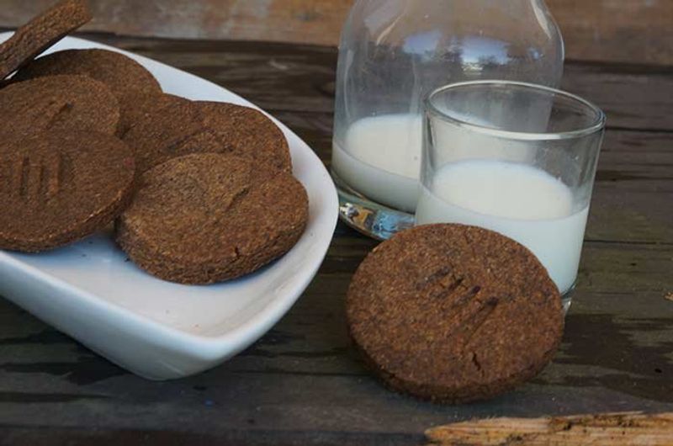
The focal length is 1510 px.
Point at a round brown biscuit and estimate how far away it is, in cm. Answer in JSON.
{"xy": [454, 312], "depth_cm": 47.9}
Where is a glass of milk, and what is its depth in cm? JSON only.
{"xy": [513, 167], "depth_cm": 54.3}
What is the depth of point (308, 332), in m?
0.521
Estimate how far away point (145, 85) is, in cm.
60.4
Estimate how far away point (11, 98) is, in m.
0.549
